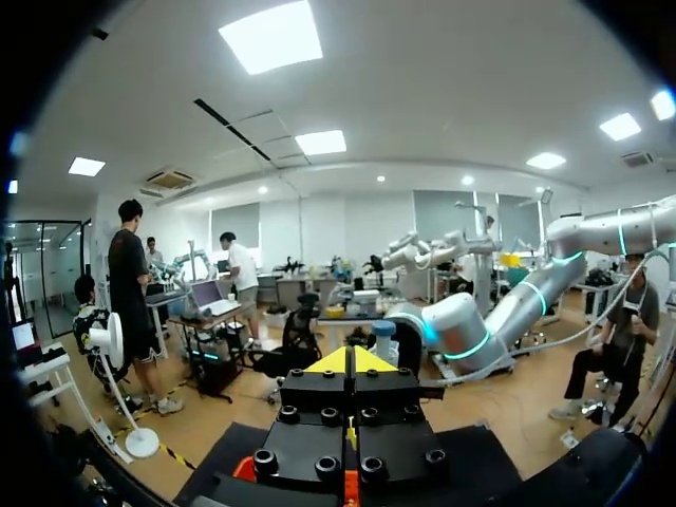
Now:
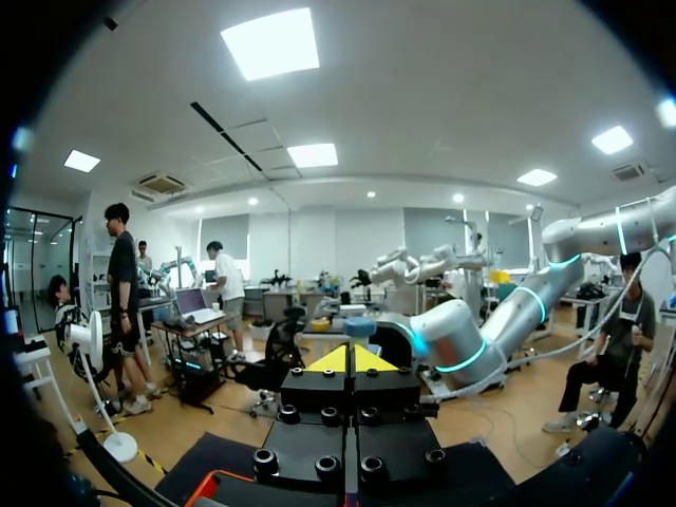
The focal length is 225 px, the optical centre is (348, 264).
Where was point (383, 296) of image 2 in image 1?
[396, 279]
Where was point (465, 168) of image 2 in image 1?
[473, 151]
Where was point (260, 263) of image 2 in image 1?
[272, 250]
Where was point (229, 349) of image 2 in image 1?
[245, 337]
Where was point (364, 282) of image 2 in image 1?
[377, 268]
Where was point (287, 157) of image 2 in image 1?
[295, 146]
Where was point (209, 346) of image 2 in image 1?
[226, 337]
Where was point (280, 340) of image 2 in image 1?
[296, 327]
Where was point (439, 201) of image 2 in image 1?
[449, 184]
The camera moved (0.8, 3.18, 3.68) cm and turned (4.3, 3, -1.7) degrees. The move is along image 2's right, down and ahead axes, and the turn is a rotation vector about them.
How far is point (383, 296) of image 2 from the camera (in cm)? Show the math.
Match in image 1: (396, 279)
Lens distortion: small
With the camera's turn undone = (396, 279) rotated by (-4.3, -3, 1.7) degrees = (383, 297)
Parallax in y = 297 - 296 = 1 px, too small to triangulate
Depth ≈ 350.6 cm
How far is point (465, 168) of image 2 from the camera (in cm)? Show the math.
Match in image 1: (473, 151)
Lens distortion: too large to triangulate
Depth ≈ 290.6 cm
